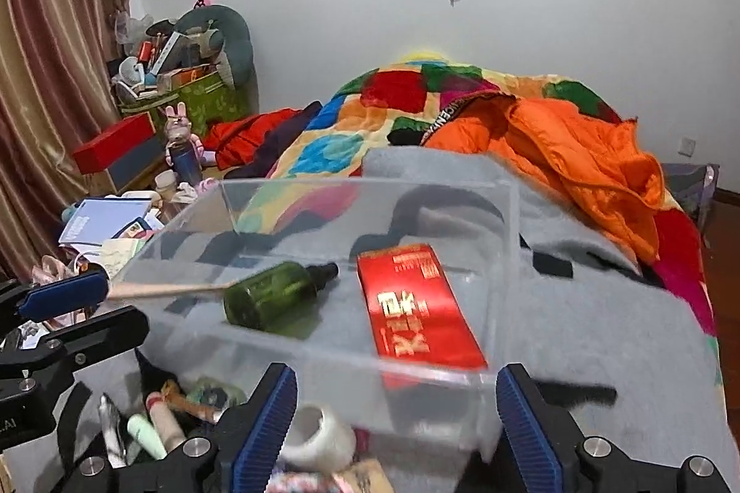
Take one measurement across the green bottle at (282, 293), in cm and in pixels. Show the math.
Real span ≈ 3.6 cm
Edge pixels: (270, 267), (292, 314)
Span in pixels = √((292 − 270)² + (314 − 267)²) = 52 px
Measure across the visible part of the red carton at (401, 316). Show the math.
Real span ≈ 5.5 cm
Edge pixels: (370, 324), (457, 303)
Span in pixels = √((457 − 370)² + (324 − 303)²) = 89 px
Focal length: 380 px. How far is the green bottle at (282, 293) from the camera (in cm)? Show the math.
Distance = focal length × real span / span in pixels = 380 × 3.6 / 52 = 26.3 cm
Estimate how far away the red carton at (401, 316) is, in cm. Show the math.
Distance = focal length × real span / span in pixels = 380 × 5.5 / 89 = 23.5 cm
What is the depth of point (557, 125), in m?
0.454
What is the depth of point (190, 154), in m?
1.082
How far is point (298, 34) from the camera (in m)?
1.548
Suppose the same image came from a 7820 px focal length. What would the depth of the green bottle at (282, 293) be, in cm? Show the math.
Distance = focal length × real span / span in pixels = 7820 × 3.6 / 52 = 541.4 cm
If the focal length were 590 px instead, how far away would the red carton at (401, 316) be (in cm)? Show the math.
Distance = focal length × real span / span in pixels = 590 × 5.5 / 89 = 36.5 cm
